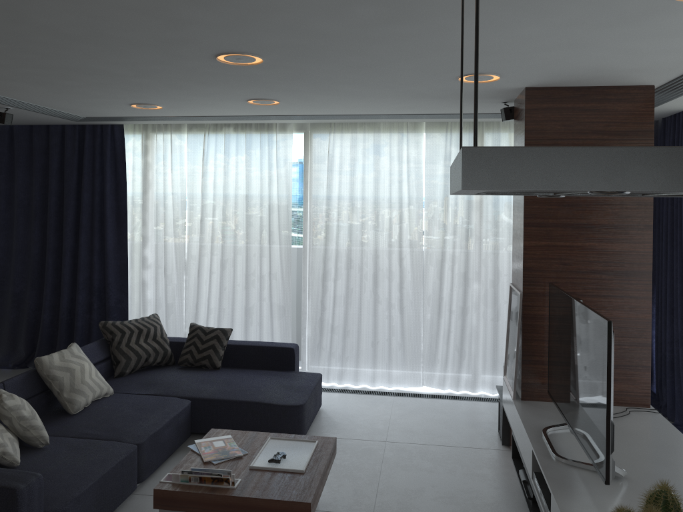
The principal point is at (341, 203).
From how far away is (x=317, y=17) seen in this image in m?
2.46

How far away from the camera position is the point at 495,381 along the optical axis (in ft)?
18.0

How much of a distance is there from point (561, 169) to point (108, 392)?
4.34 m

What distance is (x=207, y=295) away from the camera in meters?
6.00

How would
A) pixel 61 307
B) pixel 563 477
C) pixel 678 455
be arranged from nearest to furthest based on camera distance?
pixel 563 477, pixel 678 455, pixel 61 307

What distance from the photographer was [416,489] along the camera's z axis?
3.67m

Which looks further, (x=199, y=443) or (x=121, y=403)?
(x=121, y=403)

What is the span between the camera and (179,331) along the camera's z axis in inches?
237

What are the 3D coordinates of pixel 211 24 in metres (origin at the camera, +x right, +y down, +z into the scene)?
(-0.57, -0.78, 2.57)

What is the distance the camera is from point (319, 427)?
15.3 feet

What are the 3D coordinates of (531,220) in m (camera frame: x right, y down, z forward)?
(1.24, 0.11, 3.84)

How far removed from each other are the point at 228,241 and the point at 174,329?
1.07 metres

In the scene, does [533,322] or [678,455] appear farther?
[533,322]

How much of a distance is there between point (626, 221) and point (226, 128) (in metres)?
3.78

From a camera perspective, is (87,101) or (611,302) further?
(87,101)

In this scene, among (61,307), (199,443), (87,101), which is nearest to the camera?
(199,443)

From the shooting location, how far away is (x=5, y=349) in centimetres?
623

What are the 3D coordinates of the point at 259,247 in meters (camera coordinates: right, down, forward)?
(-0.83, 0.44, 5.91)

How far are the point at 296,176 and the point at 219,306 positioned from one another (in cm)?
152

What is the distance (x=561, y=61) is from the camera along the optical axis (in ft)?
10.3

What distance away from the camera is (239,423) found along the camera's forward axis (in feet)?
14.4

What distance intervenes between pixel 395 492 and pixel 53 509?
6.30ft

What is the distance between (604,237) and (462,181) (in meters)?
3.34
